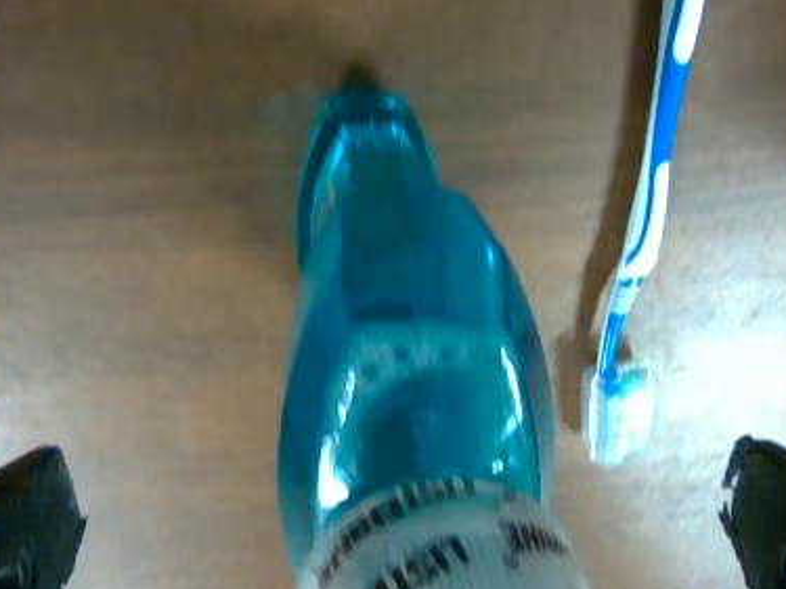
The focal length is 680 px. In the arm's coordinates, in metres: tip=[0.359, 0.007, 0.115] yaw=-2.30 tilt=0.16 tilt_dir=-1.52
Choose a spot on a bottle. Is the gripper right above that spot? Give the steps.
Bottle: at (420, 397)
Spot straight below the gripper: (363, 211)
Offset right in the image ~ 0.001 m
Offset up in the image ~ 0.020 m (measured parallel to the ground, though from here the point appears below the landing spot)
Image right, in the arm's axes = (cos(yaw), sin(yaw)) = (cos(-2.30), sin(-2.30)) = (-0.666, -0.746)
Image up, in the arm's axes = (-sin(yaw), cos(yaw)) = (0.746, -0.666)
Move = offset right * image right + offset up * image up = 0.001 * (-0.666, -0.746) + 0.020 * (0.746, -0.666) = (0.014, -0.014) m
Goal = tip + move = (0.359, 0.007) + (0.014, -0.014) = (0.373, -0.007) m
Length of the move = sqrt(0.014**2 + (-0.014)**2) = 0.01980 m
Lined up (within 0.02 m)? 0.01980 < 0.02, so yes
